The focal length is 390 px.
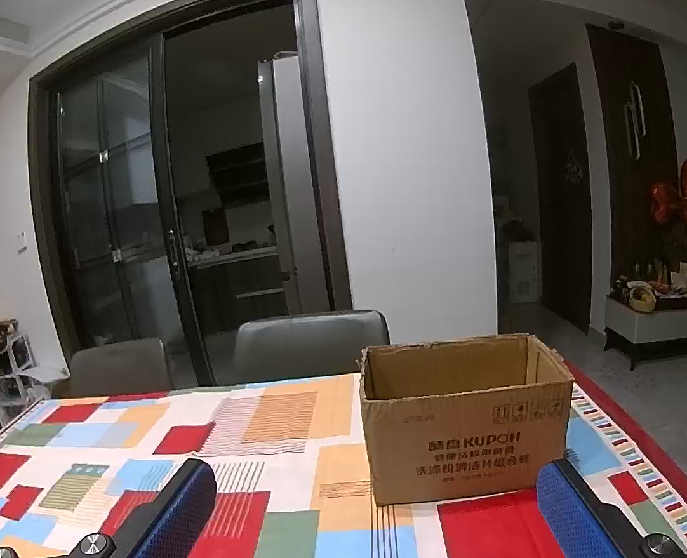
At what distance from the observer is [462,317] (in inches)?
61.55

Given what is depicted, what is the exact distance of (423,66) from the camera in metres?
1.372

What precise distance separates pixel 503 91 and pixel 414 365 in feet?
12.292

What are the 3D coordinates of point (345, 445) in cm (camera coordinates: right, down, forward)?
(0.0, 25.1, 55.4)

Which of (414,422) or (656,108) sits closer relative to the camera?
(414,422)

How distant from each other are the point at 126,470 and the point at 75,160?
178.7 cm

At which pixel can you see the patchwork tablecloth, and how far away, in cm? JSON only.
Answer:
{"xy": [280, 555], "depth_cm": 34.9}

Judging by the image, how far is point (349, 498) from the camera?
43.5 centimetres

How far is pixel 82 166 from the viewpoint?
163.2cm

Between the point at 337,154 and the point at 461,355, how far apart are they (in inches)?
45.03

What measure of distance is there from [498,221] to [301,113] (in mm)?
2747

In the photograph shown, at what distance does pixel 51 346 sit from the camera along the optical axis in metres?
1.695

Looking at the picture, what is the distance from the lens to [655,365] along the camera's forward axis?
6.262ft

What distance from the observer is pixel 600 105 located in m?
2.000

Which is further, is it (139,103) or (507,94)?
(507,94)

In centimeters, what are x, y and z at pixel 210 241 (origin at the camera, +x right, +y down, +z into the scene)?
(-142.0, -43.6, 402.0)

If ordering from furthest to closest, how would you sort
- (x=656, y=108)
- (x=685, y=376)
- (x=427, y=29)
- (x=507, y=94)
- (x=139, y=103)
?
1. (x=507, y=94)
2. (x=656, y=108)
3. (x=685, y=376)
4. (x=139, y=103)
5. (x=427, y=29)

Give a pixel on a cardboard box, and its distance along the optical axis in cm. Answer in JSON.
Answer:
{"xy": [467, 421], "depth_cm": 37.0}

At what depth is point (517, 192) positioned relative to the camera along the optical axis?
11.911 feet
